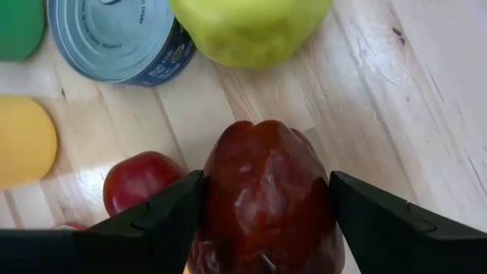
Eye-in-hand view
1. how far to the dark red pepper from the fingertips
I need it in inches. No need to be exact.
1 inch
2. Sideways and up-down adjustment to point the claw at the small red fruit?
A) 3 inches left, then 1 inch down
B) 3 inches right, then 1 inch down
A
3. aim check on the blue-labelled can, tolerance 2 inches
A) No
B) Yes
A
